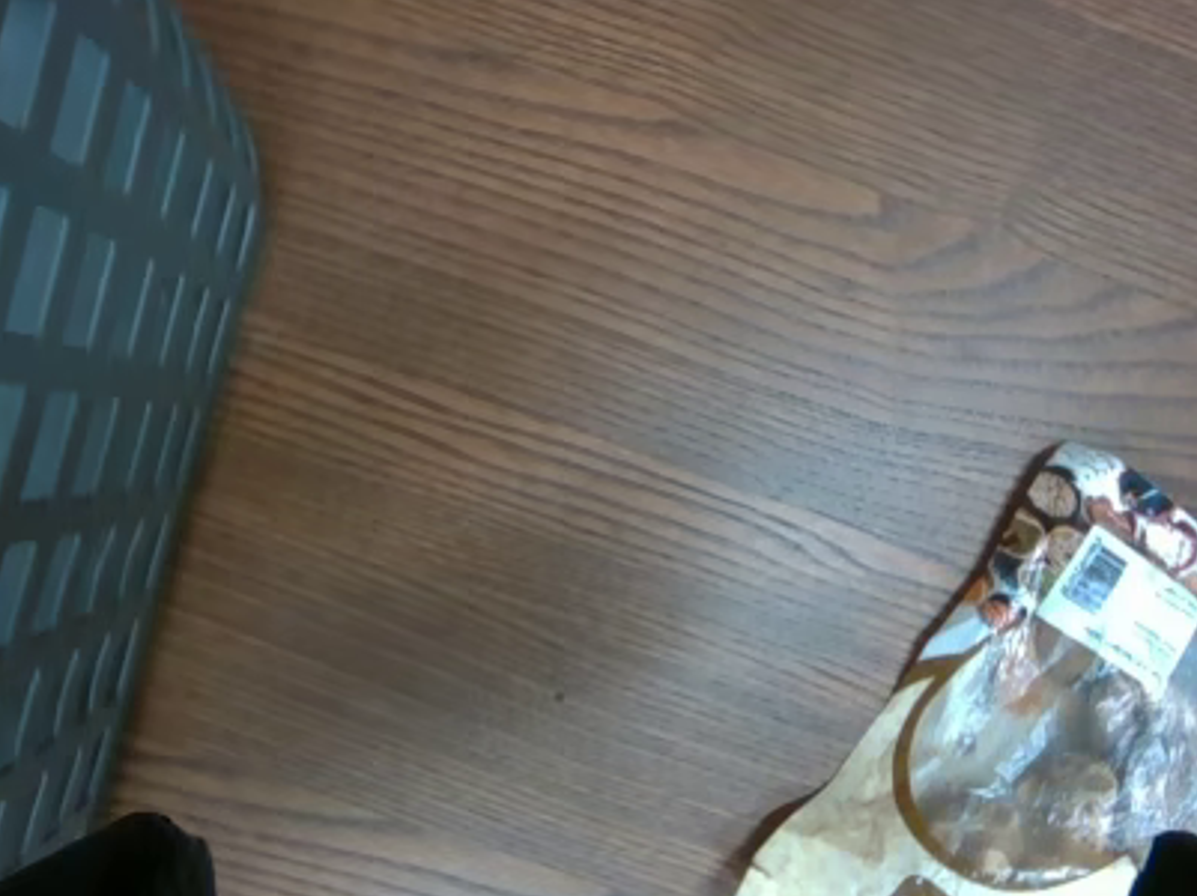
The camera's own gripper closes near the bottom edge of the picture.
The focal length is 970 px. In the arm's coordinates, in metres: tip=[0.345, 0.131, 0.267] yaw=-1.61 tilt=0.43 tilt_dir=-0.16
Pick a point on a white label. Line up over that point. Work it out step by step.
White label: at (1111, 598)
Spot straight below the gripper: (620, 598)
Offset right in the picture ≈ 0.176 m
Offset up in the picture ≈ 0.005 m
Picture right, in the arm's axes = (cos(yaw), sin(yaw)) = (cos(-1.61), sin(-1.61)) = (-0.039, -0.999)
Picture up, in the arm's axes = (-sin(yaw), cos(yaw)) = (0.999, -0.039)
Move = offset right × picture right + offset up × picture up = 0.176 × (-0.039, -0.999) + 0.005 × (0.999, -0.039) = (-0.002, -0.176) m
Goal = tip + move = (0.345, 0.131) + (-0.002, -0.176) = (0.343, -0.045) m
Length of the move = √((-0.002)² + (-0.176)²) = 0.176 m
Lined up already (within 0.02 m)? 0.176 ≥ 0.02, so no
